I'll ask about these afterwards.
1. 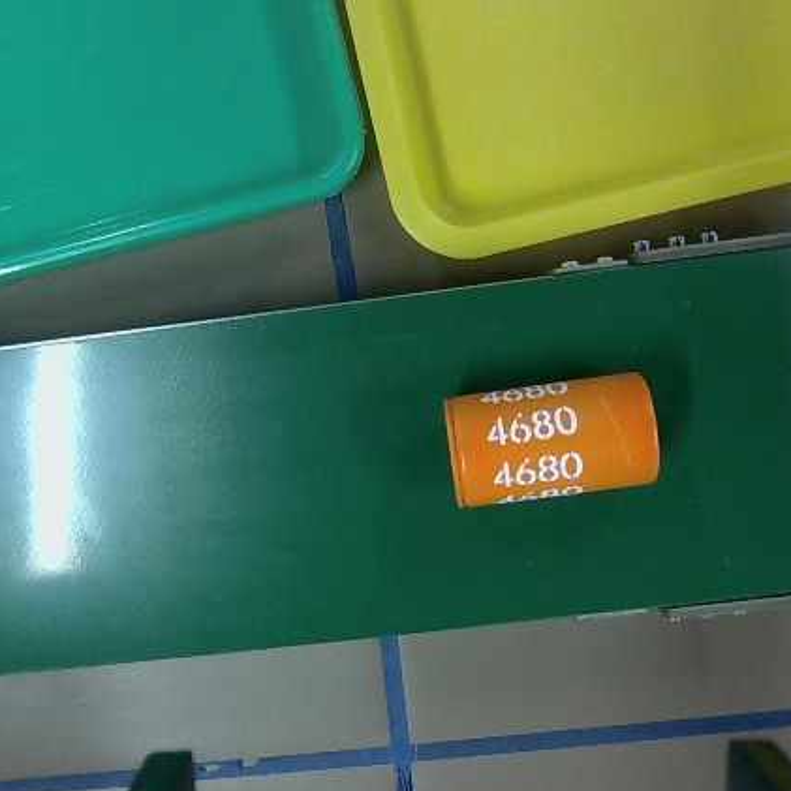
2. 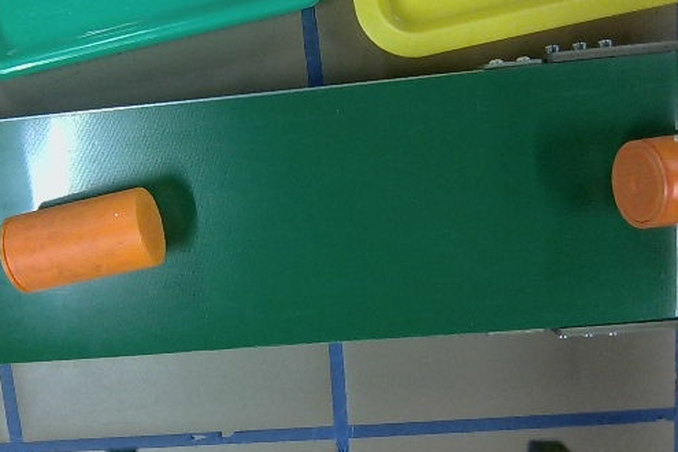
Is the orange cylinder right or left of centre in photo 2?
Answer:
left
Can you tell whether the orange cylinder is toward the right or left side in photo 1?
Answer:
right
